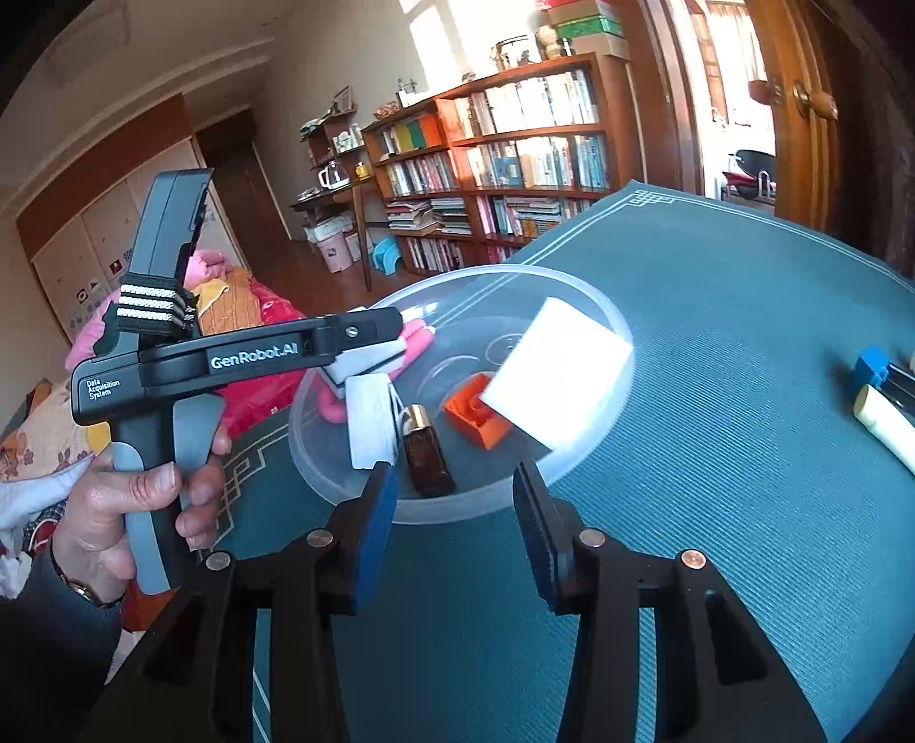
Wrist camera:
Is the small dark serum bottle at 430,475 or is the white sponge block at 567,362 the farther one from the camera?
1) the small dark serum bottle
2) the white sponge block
1
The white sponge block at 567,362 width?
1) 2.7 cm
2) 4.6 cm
2
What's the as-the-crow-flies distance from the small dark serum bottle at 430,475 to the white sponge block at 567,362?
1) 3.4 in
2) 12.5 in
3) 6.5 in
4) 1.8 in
1
